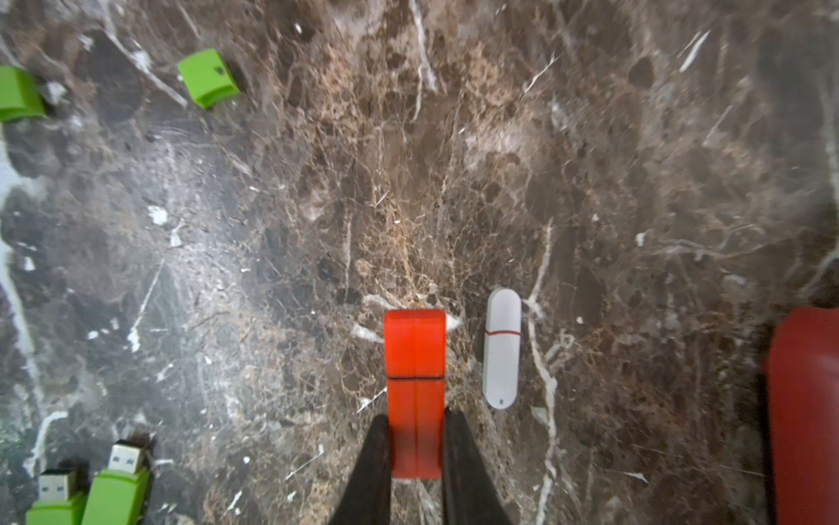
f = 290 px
**Question:** Tell me the actual length of the white capped drive at (501, 348).
**Answer:** ~0.061 m.

**Question:** closer one? the white capped drive at (501, 348) / the red usb drive at (414, 364)
**Answer:** The red usb drive.

**Question:** How wide should I open the fingers to get around the white capped drive at (501, 348)?
**Answer:** ~0.019 m.

**Question:** I need the actual distance from the green drives at (116, 488) to the white capped drive at (501, 348), not the on-screen one.
**Answer:** ~0.191 m.

